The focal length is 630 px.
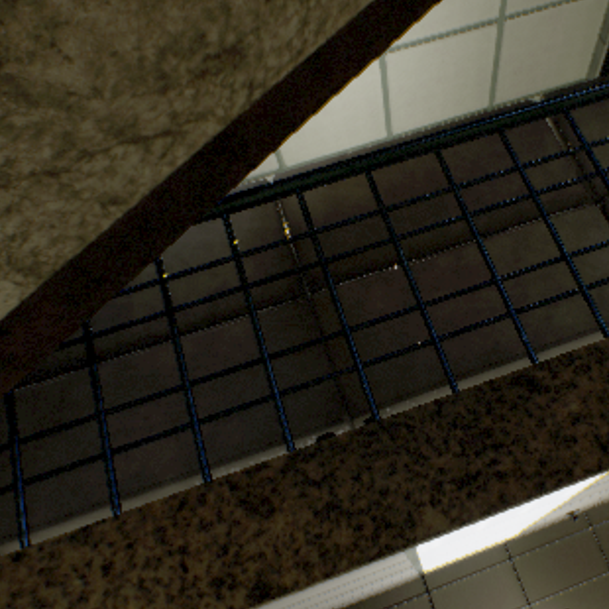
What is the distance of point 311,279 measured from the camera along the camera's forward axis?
7.06 feet

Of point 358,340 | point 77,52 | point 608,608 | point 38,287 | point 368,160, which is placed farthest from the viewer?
point 608,608

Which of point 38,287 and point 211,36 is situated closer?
point 211,36

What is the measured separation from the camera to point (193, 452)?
6.43 feet

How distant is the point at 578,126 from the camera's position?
2.22 m

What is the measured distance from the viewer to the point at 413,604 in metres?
6.76

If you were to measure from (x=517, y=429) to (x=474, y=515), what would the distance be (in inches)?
9.1

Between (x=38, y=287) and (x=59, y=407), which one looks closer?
(x=38, y=287)

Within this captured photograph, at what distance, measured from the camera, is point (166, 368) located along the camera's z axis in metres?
2.10

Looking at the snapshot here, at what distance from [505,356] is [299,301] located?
699mm

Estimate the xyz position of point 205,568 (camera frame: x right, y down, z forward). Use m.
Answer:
(-0.21, 0.60, 1.48)

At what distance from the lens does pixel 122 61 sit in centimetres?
149

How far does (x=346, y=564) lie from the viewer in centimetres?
141

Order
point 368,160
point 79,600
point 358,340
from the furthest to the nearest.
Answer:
point 368,160
point 358,340
point 79,600

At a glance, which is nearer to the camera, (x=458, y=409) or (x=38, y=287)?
(x=458, y=409)

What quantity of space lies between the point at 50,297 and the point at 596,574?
6808 millimetres

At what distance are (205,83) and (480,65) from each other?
4179mm

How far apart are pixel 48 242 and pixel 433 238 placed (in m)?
1.15

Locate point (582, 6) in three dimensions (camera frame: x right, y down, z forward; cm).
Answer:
(229, -245, 486)

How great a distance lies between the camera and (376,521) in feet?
4.72

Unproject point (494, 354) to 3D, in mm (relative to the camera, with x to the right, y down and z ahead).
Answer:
(603, 159, 1903)

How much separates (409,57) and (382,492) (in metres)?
4.29

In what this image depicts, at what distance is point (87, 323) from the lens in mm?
2117
